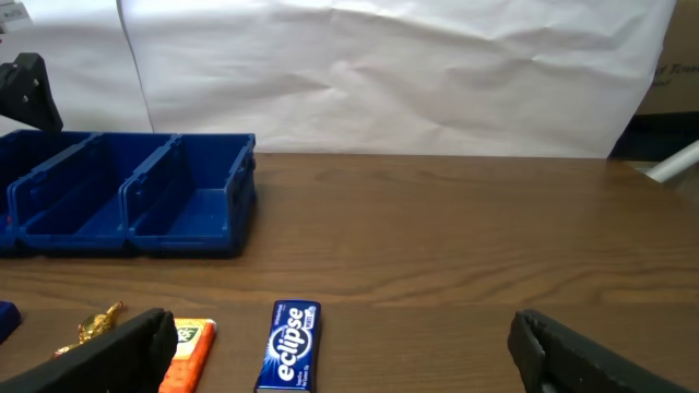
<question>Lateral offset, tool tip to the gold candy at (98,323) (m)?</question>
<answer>Left 0.202 m.</answer>
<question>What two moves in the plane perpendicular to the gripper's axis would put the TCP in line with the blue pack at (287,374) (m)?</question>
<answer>Left 0.042 m, then down 0.145 m.</answer>
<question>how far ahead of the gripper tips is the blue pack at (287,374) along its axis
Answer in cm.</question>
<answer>8.3 cm.</answer>
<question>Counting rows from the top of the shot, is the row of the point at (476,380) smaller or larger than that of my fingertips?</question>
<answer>Larger.</answer>
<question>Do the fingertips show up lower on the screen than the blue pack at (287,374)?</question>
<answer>No.</answer>
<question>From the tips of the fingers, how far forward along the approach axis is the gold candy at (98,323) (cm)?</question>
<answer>12.7 cm.</answer>
